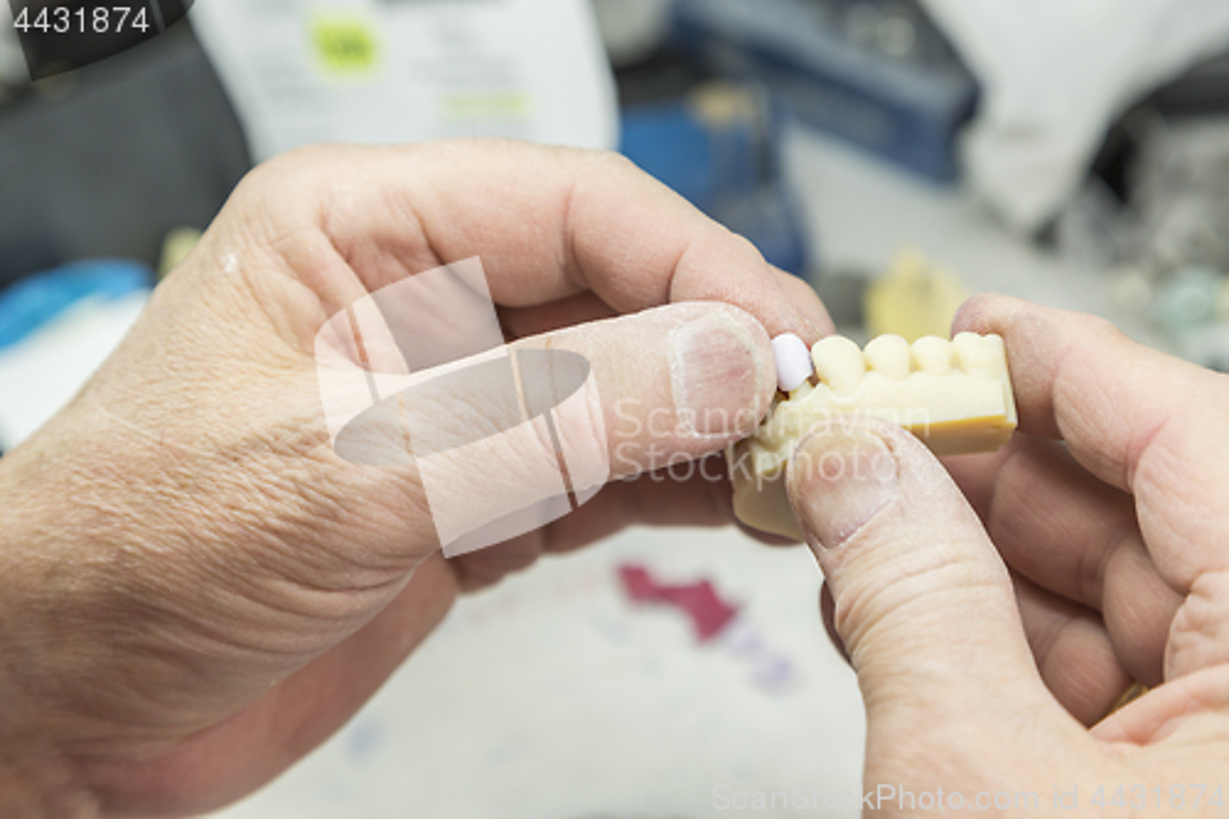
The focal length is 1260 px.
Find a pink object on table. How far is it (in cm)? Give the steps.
Pixel: (682, 598)
Opposite edges: (620, 574), (731, 621)
Size in the image = √((731 - 620)² + (621 - 574)²) = 121 px
Real size ≈ 3.0 cm
Distance from the camera = focal length · real size / size in the image = 1260 · 3.0 / 121 = 31.2 cm
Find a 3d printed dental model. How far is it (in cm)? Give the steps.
Pixel: (878, 389)
Opposite edges: (728, 458), (1006, 362)
Size in the image = √((1006 - 728)² + (458 - 362)²) = 294 px
Real size ≈ 4.8 cm
Distance from the camera = focal length · real size / size in the image = 1260 · 4.8 / 294 = 20.6 cm
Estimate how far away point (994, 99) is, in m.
0.396
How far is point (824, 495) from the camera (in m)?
0.188
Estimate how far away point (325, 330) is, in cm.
22.4
